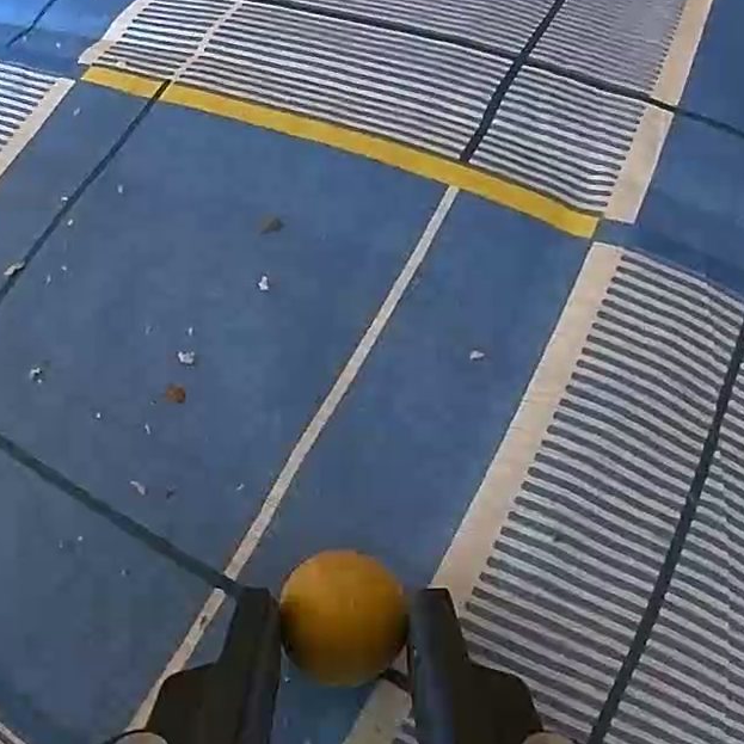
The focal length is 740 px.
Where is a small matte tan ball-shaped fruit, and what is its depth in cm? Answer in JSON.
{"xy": [346, 613], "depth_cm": 11.9}
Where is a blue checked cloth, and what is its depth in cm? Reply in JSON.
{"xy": [645, 257], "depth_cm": 15.6}
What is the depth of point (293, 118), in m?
0.188
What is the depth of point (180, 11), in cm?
21.5
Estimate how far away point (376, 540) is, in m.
0.141
